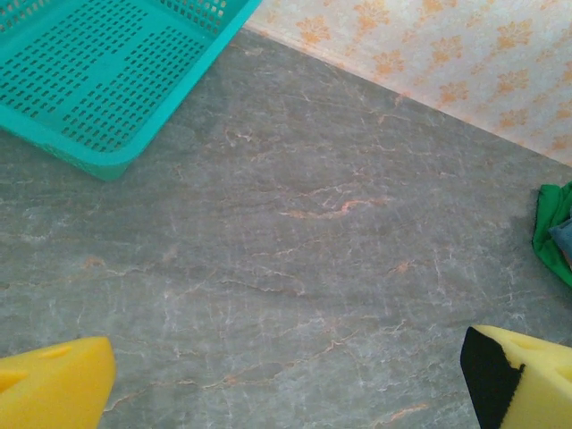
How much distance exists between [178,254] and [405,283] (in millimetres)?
296

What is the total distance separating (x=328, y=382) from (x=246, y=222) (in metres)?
0.202

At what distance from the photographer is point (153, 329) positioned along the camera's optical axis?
1.123ft

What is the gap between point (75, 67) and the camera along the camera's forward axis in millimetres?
426

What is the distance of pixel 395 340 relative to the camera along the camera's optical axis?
42.9 centimetres

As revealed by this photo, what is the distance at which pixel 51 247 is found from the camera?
0.341 metres

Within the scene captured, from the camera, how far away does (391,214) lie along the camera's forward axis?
513 millimetres

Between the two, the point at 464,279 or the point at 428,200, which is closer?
the point at 464,279

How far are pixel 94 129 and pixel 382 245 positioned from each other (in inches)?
15.38

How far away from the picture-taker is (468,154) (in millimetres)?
641

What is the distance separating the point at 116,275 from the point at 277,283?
6.74 inches

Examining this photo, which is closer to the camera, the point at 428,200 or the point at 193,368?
the point at 193,368

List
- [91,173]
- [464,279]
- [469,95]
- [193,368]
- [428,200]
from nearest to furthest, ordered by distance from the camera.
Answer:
[193,368] < [91,173] < [464,279] < [428,200] < [469,95]

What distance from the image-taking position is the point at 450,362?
44.3cm

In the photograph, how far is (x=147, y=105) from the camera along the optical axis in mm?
440

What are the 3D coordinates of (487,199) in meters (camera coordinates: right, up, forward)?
(0.357, 0.027, 0.606)

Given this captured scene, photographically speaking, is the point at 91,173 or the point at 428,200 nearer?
the point at 91,173

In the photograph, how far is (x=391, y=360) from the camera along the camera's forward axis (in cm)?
41.6

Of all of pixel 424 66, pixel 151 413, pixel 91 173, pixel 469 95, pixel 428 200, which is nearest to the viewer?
pixel 151 413

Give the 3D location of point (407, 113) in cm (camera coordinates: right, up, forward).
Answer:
(22.5, 18.3, 62.7)

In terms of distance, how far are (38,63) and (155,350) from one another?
0.361 metres

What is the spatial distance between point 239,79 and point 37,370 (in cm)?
50.5

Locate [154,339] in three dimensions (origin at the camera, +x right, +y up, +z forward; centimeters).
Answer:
(-12.3, -12.0, 33.9)
